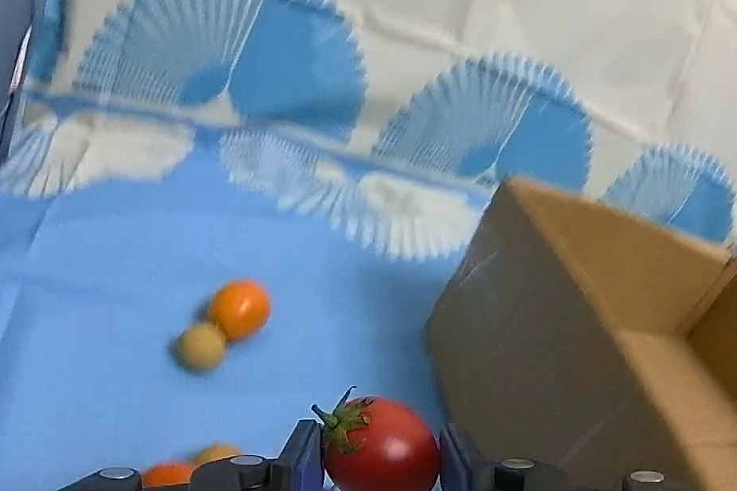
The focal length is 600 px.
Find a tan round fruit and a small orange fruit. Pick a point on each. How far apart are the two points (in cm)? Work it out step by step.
Tan round fruit: pixel (203, 344), depth ≈ 32.8 cm
Small orange fruit: pixel (239, 308), depth ≈ 35.3 cm
Gap across the image ≈ 2.5 cm
Depth gap = 35.3 − 32.8 = 2.5 cm
Straight-line distance = √(gap across the image² + depth gap²) = √(2.5² + 2.5²) = 3.5 cm
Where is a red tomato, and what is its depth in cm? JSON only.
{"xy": [381, 456], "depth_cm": 14.4}
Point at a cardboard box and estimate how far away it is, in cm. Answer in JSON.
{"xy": [594, 340], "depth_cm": 27.8}
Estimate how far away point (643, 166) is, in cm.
71.6
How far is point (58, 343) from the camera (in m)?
0.305
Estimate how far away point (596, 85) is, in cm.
64.3
